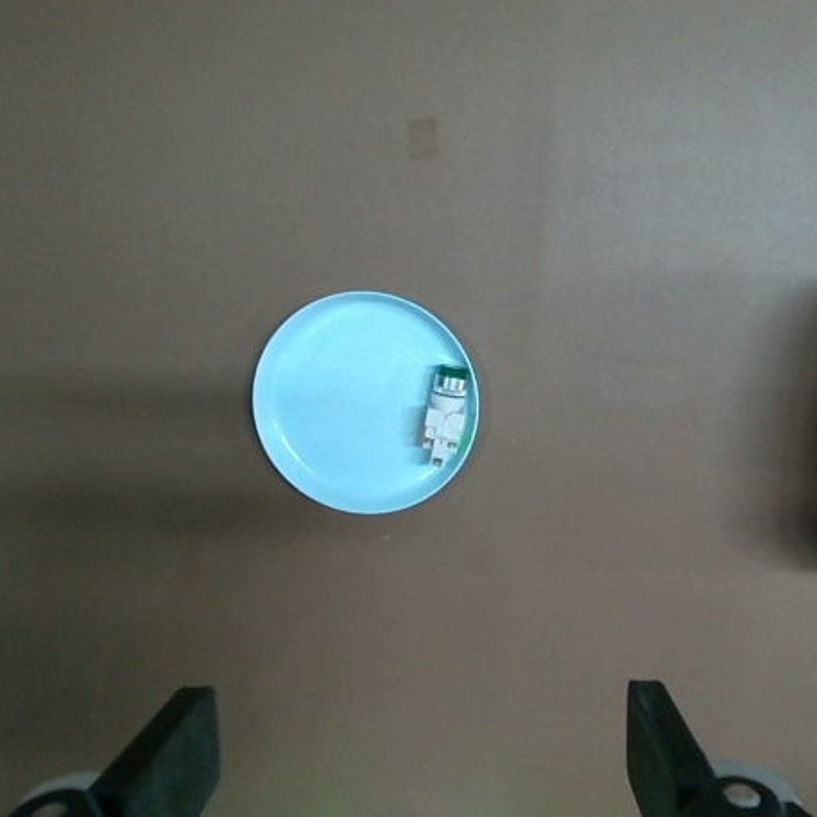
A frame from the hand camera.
- my fingertips and the round blue plate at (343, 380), less than 82 centimeters apart?
- Yes.
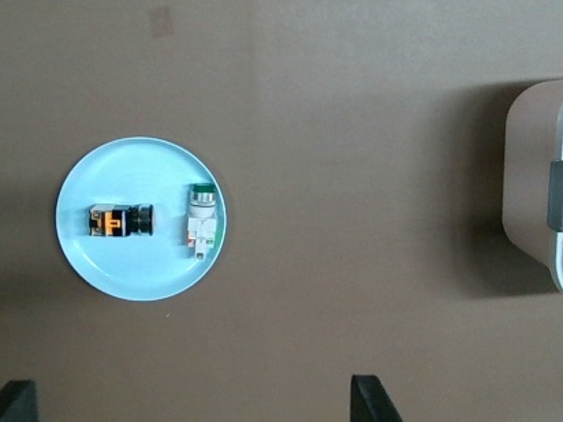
- my fingertips and the round blue plate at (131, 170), less than 70 centimeters apart?
- Yes.
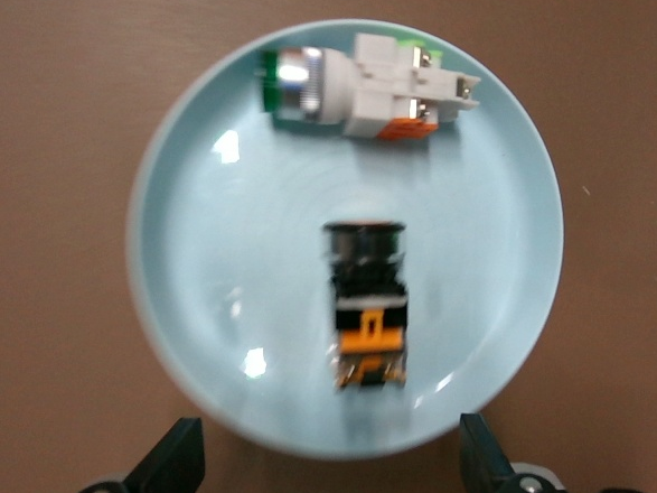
- my fingertips and the round blue plate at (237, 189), less than 30 centimeters apart?
- Yes.
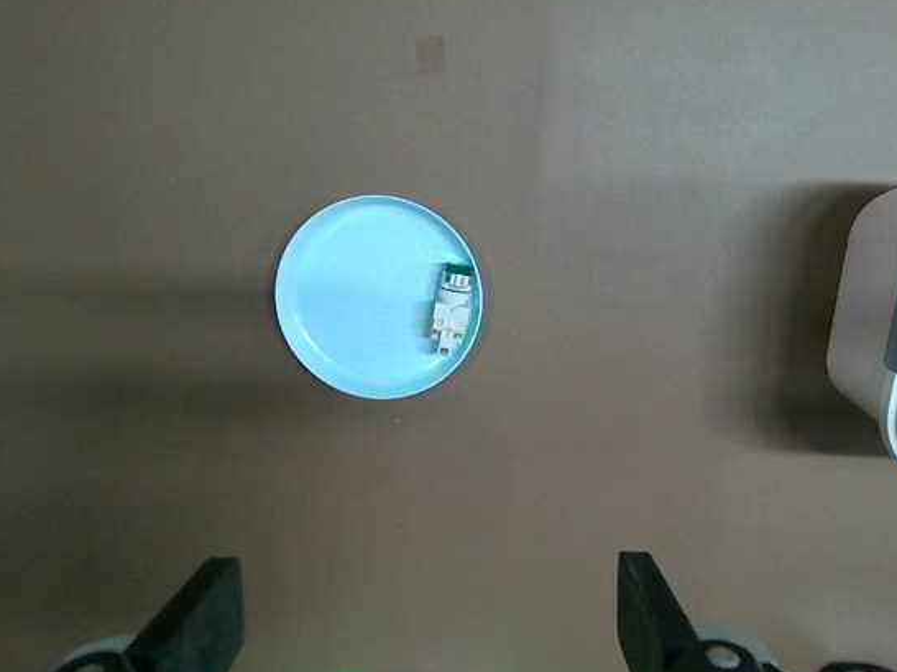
- my fingertips and the round blue plate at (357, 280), less than 99 centimeters apart?
- Yes.
